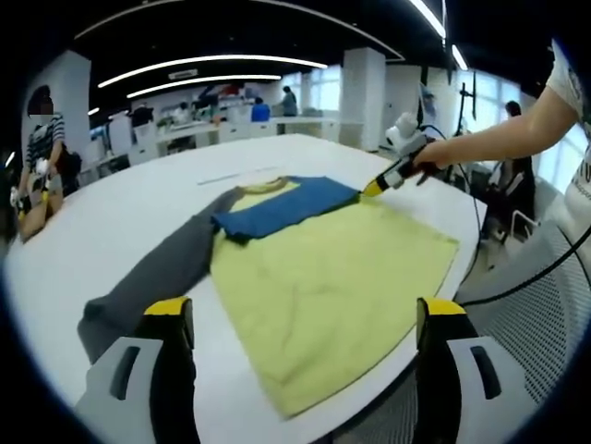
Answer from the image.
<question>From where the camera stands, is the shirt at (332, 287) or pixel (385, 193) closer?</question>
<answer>The shirt at (332, 287).</answer>
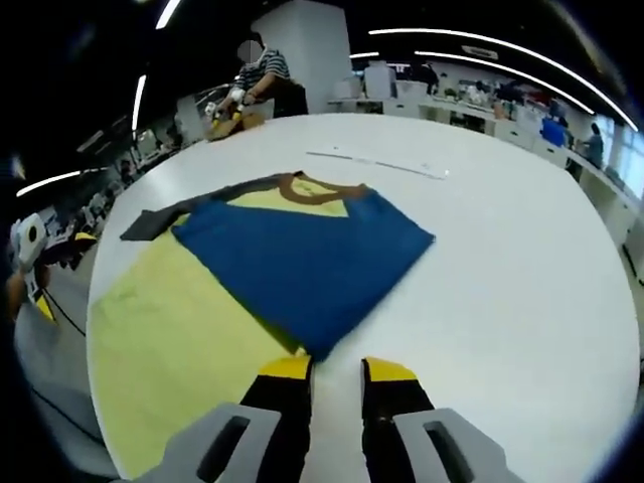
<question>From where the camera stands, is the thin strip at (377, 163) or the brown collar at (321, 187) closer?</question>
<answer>The brown collar.</answer>
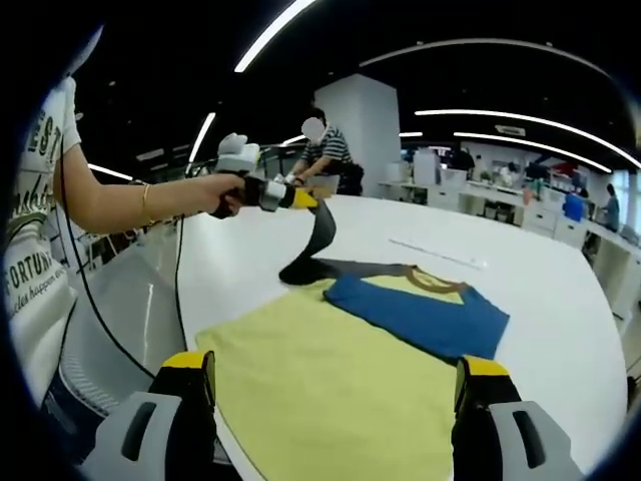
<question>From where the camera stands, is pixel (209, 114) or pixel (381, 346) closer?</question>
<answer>Pixel (381, 346).</answer>
